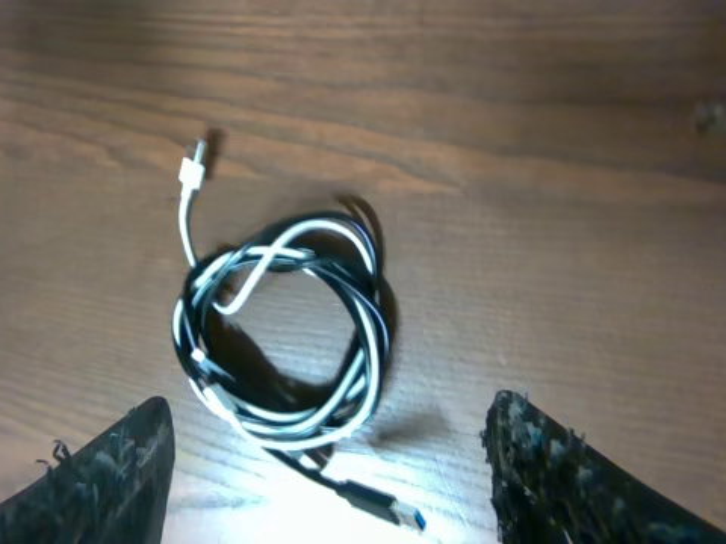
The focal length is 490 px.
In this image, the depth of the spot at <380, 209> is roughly 256 millimetres.
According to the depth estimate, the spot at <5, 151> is 299 millimetres from the camera.
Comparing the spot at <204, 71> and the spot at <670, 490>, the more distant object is the spot at <204, 71>.
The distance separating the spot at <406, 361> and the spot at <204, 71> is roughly 197 millimetres.
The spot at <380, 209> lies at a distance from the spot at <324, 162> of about 40 millimetres.
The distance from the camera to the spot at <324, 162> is 261 millimetres.
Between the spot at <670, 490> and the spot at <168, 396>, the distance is 259 millimetres.
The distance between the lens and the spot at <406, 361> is 255 millimetres.
